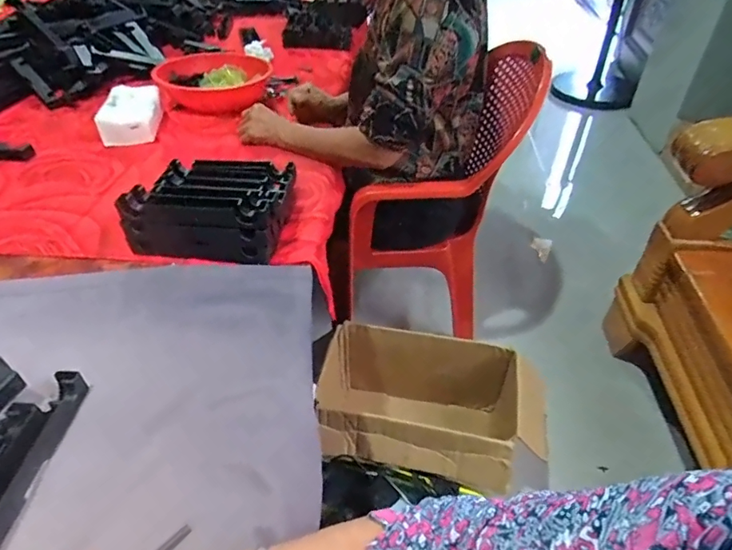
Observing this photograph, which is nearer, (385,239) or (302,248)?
(302,248)

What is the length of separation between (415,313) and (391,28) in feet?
2.402

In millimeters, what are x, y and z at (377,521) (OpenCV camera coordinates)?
(9, 192, 379)

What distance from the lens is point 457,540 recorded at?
344 mm

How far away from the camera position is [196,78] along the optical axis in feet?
3.703

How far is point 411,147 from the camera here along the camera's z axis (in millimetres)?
841

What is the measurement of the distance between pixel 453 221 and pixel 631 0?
1.769 metres

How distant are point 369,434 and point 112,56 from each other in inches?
40.91

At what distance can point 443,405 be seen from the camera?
108.5 centimetres

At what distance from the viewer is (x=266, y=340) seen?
0.553m

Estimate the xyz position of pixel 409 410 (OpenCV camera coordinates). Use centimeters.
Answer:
(9.8, 30.5, 109.5)

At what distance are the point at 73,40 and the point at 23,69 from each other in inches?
5.51

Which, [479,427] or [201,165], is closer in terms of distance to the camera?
[201,165]

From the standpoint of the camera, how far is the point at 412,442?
855 millimetres

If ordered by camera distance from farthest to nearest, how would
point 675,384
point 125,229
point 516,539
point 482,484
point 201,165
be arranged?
point 675,384 → point 482,484 → point 201,165 → point 125,229 → point 516,539

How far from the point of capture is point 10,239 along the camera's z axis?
27.64 inches

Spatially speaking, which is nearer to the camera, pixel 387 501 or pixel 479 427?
pixel 387 501

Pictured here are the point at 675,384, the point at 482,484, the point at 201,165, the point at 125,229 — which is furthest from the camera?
the point at 675,384

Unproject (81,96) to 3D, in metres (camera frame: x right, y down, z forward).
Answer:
(-0.644, -0.404, 1.100)

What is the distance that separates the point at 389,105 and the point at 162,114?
0.556 metres

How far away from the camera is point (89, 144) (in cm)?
94.4

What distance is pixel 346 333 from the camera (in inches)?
40.02

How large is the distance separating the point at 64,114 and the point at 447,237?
87.2 centimetres
